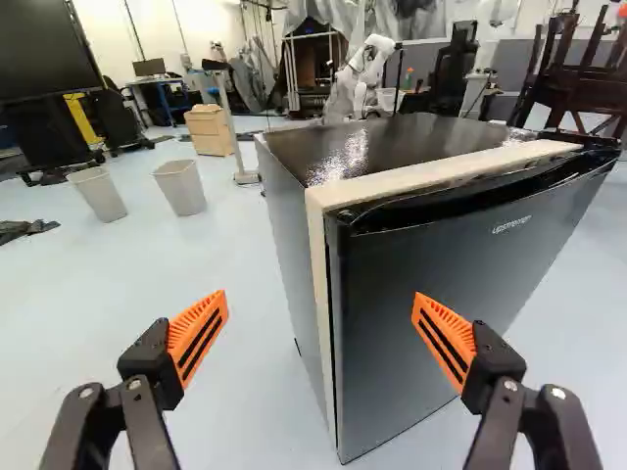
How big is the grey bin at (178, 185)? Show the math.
True size ~ 43.3 cm
Edge pixels: (172, 160), (186, 214)
Size in pixels = sqrt((186 - 172)**2 + (214 - 160)**2) = 56 px
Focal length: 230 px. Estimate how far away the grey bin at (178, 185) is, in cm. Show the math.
Distance = focal length * true size / size in pixels = 230 * 43.3 / 56 = 177.8 cm
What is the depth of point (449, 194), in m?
0.249
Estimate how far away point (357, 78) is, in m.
2.184
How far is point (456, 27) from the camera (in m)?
1.899
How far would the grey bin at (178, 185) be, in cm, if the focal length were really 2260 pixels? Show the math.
Distance = focal length * true size / size in pixels = 2260 * 43.3 / 56 = 1747.5 cm
